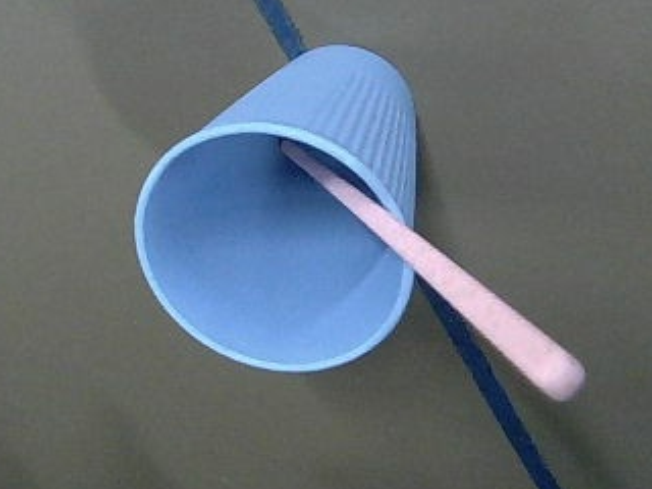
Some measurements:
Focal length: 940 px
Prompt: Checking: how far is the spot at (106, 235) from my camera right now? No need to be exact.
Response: 17 inches

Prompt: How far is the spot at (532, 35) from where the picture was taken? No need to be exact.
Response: 13 inches

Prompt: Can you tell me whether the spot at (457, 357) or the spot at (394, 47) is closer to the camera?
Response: the spot at (394, 47)

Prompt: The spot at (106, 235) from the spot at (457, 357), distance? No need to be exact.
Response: 6 inches

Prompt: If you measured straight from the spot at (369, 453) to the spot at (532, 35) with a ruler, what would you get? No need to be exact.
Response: 8 inches

